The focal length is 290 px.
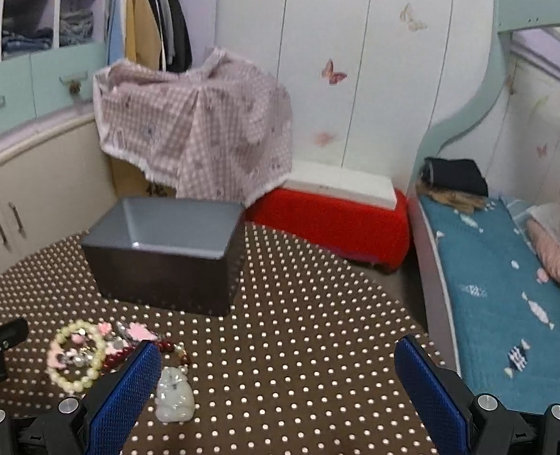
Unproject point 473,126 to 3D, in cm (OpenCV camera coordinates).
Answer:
(98.4, -55.3, 121.6)

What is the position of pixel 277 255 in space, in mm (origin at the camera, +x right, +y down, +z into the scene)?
(-3, 32, 339)

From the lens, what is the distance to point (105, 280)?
0.806ft

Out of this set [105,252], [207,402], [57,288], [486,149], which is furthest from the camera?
[486,149]

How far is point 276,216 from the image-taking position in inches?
54.58

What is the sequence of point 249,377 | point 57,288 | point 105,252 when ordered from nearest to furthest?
point 249,377
point 105,252
point 57,288

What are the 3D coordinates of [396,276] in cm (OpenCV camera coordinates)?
(59.6, 23.9, 141.2)

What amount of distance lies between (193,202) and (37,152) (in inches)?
31.01

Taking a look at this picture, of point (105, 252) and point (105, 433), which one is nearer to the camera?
point (105, 433)

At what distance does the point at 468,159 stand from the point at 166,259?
1.487 meters

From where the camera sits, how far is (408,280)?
1387 mm

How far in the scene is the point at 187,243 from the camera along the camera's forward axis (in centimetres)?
23.2

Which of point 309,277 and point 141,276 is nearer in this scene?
point 141,276

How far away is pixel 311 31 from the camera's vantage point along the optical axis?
1.228m

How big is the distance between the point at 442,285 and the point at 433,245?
215 millimetres

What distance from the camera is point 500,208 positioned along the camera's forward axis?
1261 mm

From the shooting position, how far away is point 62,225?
82.7 centimetres

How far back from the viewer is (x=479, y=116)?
3.823 ft

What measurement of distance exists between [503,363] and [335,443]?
2.111ft

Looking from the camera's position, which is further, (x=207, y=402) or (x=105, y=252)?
(x=105, y=252)

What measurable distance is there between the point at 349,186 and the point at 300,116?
466mm

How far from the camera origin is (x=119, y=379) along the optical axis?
0.246 ft

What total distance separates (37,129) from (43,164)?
0.167 metres
